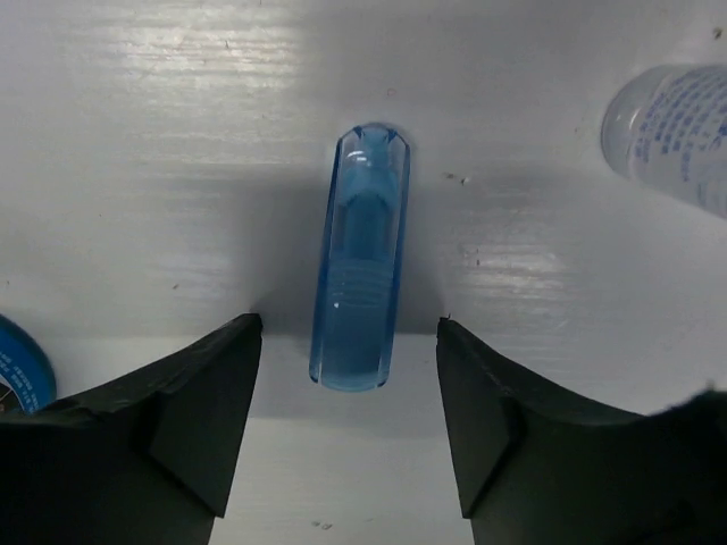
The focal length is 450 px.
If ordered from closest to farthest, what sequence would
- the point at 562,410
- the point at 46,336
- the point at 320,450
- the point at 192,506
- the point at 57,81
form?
1. the point at 562,410
2. the point at 192,506
3. the point at 57,81
4. the point at 46,336
5. the point at 320,450

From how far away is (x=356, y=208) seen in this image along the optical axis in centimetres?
12.5

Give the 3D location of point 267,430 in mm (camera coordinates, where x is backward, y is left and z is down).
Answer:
(-171, 37, 59)

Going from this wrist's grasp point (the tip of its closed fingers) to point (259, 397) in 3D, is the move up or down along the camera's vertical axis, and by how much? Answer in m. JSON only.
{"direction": "down", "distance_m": 0.028}

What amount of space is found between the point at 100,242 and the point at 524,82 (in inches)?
5.24

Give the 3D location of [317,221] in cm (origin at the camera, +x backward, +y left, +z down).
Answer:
(-13.6, 1.4, -1.7)

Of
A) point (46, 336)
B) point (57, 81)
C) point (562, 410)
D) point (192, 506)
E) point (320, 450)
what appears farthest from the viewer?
point (320, 450)

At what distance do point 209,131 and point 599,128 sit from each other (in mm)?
111

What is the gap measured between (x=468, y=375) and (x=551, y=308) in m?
0.07

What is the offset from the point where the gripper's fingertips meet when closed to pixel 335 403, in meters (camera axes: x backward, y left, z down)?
(-0.017, 0.004, 0.031)

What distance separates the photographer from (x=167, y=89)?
4.68 inches

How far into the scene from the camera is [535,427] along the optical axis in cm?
6.4

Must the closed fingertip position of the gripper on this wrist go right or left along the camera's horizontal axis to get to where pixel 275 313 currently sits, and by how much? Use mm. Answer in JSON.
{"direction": "left", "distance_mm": 23}

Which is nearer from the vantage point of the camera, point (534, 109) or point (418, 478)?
point (534, 109)

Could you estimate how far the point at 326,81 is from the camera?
120mm

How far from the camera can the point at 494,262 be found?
144mm

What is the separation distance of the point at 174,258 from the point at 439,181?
0.279ft

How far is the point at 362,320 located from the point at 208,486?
0.196ft

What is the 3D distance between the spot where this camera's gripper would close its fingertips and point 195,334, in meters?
0.05

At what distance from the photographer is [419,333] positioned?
0.15 metres

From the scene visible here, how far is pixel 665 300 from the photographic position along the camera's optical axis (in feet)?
0.50

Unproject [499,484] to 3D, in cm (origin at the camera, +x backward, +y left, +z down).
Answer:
(-7.9, -2.4, 3.7)

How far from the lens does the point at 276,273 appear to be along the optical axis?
143 millimetres

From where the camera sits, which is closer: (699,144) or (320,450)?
(699,144)

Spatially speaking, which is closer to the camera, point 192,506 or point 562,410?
point 562,410

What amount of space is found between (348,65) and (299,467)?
149mm

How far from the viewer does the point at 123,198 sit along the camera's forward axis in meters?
0.13
